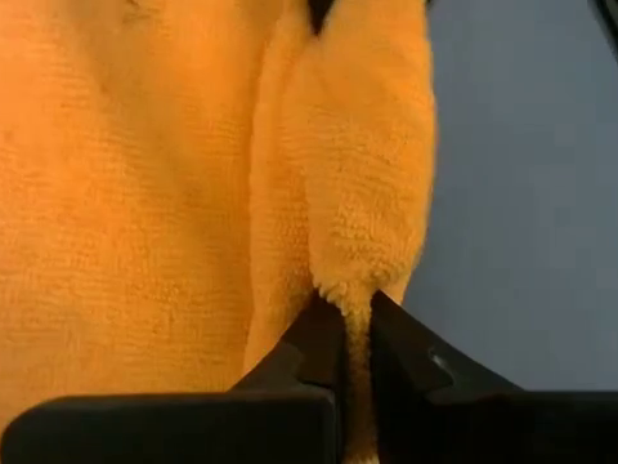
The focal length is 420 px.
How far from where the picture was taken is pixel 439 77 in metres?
0.128

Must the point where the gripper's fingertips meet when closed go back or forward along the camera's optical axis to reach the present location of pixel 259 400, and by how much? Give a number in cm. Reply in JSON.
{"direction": "back", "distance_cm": 7.5}

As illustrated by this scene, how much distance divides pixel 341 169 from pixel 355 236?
0.018 m

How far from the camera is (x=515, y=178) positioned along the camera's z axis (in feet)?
0.446

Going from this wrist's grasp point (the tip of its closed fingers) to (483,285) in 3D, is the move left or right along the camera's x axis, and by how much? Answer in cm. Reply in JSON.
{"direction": "right", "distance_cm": 4.4}

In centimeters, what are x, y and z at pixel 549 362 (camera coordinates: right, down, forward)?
(8.0, 4.4, 13.7)

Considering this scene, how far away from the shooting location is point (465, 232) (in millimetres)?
129

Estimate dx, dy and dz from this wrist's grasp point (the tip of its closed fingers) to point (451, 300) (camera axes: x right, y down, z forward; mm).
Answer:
(32, 1, 17)

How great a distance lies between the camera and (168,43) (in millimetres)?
114

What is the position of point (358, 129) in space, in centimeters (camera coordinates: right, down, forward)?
(1.3, -2.7, 10.8)

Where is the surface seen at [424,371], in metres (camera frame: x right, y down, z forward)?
(0.018, 0.021, 0.063)

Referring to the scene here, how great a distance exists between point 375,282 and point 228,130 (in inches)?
2.29

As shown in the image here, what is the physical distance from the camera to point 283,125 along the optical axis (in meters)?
0.114

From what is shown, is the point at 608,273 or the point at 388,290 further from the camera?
the point at 608,273

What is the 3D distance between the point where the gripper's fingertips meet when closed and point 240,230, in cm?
3.6

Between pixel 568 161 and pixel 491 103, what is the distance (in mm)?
38

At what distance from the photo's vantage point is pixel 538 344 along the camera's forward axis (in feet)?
0.446

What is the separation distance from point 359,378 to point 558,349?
0.300 feet

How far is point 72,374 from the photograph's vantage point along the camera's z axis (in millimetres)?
99

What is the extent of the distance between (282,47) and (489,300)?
100mm

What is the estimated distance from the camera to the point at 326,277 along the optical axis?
3.96 inches

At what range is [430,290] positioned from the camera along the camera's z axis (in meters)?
0.124

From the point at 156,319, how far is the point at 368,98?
7.9cm

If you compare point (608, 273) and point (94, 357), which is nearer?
point (94, 357)
